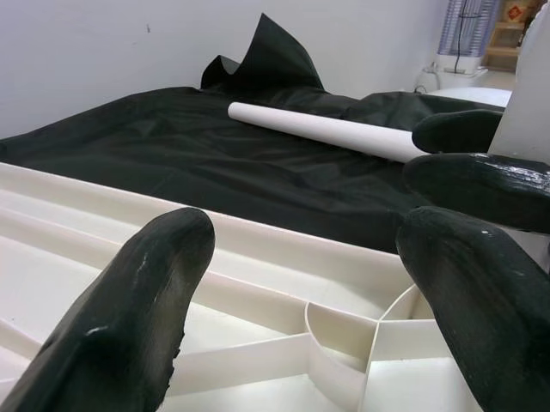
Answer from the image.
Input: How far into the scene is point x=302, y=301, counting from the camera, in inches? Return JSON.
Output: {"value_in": 7.8}
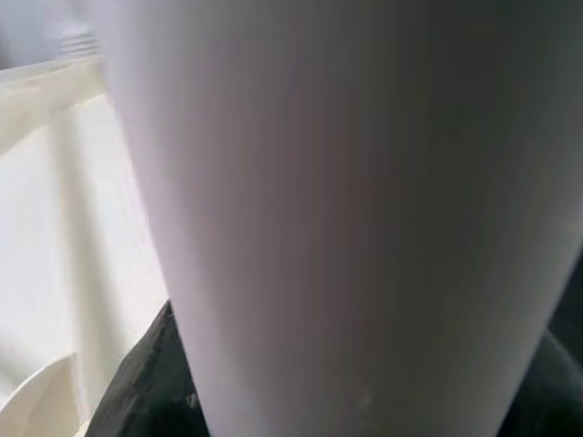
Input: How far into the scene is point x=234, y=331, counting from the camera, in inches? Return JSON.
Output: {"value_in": 2.2}
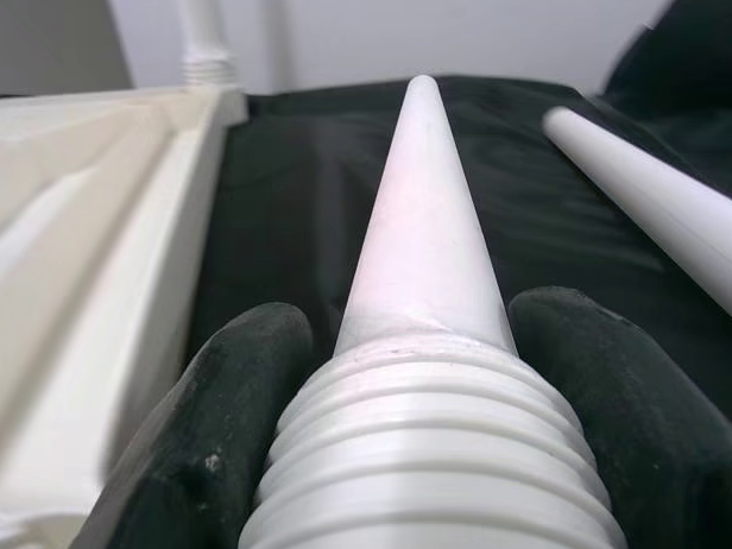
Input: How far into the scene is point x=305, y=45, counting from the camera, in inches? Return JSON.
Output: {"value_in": 22.2}
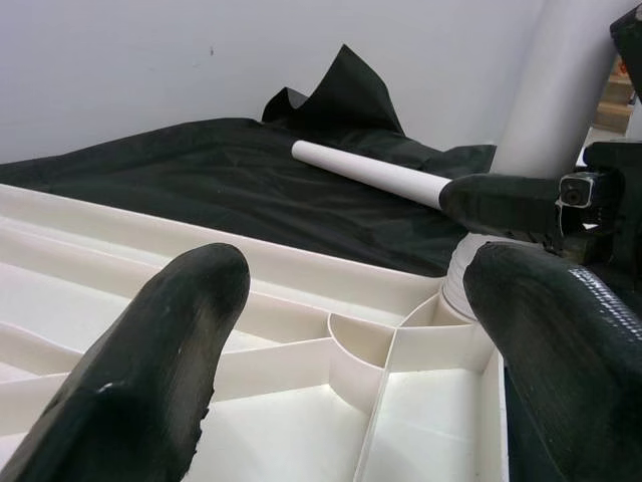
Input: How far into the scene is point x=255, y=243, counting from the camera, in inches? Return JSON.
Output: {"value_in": 11.6}
